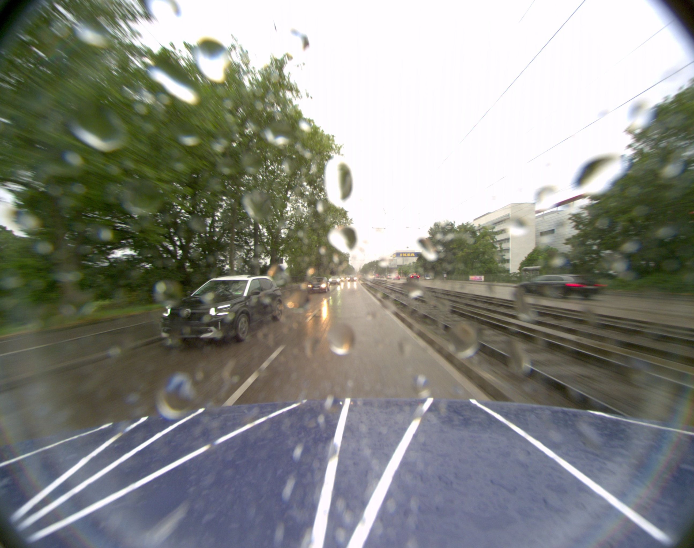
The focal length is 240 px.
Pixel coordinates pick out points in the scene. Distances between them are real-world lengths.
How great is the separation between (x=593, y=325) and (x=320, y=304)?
11.2m

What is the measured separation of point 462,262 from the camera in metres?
56.9

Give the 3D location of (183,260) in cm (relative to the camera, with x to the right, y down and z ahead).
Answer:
(-1536, -154, 2271)

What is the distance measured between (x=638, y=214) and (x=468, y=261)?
136 feet

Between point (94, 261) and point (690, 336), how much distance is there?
1184 inches

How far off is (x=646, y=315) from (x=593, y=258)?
18915 mm

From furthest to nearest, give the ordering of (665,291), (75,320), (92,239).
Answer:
(92,239)
(665,291)
(75,320)

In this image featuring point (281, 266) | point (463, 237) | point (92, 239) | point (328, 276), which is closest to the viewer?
point (92, 239)

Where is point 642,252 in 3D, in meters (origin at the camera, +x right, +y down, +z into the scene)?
(22.75, -1.89, 18.87)

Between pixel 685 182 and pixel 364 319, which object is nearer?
pixel 364 319

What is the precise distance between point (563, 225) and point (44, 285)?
363 ft

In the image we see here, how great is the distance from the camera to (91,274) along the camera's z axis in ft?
56.8

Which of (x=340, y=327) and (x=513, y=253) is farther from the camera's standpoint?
(x=513, y=253)

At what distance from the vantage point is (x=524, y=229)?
3092 inches

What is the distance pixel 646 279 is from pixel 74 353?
33.7 meters

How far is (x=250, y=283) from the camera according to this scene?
707cm

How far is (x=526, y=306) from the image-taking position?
1122cm

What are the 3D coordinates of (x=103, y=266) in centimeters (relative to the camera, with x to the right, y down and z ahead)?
(-1773, -73, 1763)

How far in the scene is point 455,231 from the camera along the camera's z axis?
5596 centimetres

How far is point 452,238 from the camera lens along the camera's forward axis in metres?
62.9

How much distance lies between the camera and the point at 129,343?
603cm

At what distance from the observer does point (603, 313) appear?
10203 mm

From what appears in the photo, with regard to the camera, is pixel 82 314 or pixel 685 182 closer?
pixel 82 314
